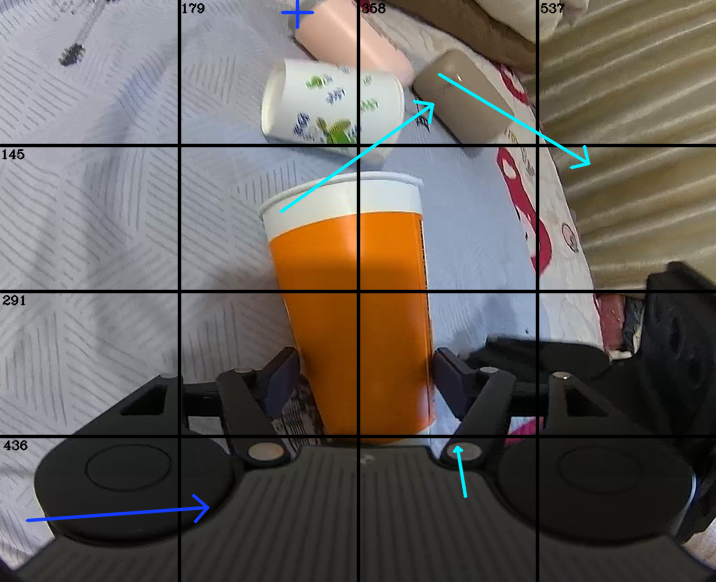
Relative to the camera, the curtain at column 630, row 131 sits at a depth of 26.4 in.
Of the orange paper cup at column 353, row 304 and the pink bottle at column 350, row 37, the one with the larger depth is the pink bottle.
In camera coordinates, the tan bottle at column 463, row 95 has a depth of 11.6 in.
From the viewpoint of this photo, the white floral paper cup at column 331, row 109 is 7.0 in away.
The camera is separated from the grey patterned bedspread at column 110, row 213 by 5.2 in.
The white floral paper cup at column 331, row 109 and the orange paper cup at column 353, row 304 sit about 4.7 in from each other.
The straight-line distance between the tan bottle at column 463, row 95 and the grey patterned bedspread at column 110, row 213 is 12.9 in.
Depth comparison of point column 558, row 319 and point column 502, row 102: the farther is point column 558, row 319.
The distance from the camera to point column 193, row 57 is 6.9 in.
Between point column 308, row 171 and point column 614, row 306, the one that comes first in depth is point column 308, row 171.
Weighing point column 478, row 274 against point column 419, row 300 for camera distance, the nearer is point column 419, row 300.
